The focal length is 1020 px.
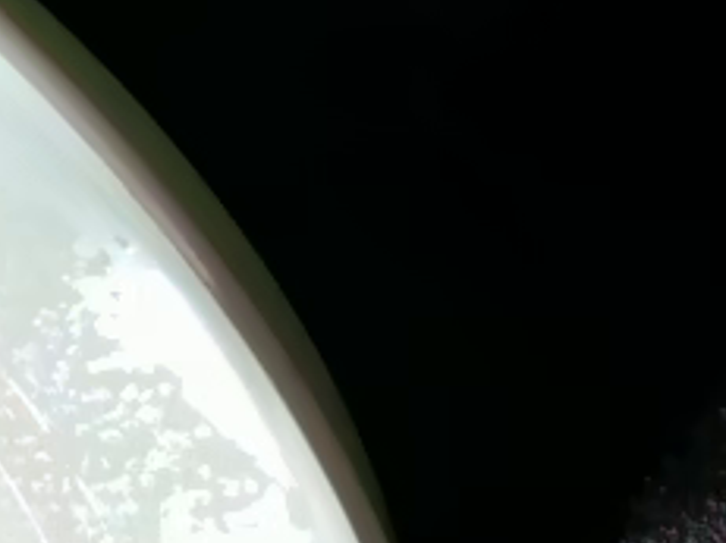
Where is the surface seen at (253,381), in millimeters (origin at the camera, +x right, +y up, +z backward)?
(-9, -9, -87)

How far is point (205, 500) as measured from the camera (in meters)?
0.096

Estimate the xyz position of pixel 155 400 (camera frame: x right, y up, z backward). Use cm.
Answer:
(-1.9, -1.2, -9.2)

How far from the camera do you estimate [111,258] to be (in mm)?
84

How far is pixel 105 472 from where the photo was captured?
0.321 feet

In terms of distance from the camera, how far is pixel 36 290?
0.089m

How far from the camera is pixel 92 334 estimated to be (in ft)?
0.295

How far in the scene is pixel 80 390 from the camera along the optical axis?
0.094m

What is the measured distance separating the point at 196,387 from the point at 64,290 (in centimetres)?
1.4

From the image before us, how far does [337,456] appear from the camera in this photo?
8.7 centimetres

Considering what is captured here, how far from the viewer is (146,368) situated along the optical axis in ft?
0.296

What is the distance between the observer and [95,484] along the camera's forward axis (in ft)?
0.324

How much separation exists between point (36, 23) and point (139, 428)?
3.7 centimetres

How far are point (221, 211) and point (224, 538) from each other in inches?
1.34

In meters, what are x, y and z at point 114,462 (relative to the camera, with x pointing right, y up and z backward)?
(-0.024, -0.018, -0.097)
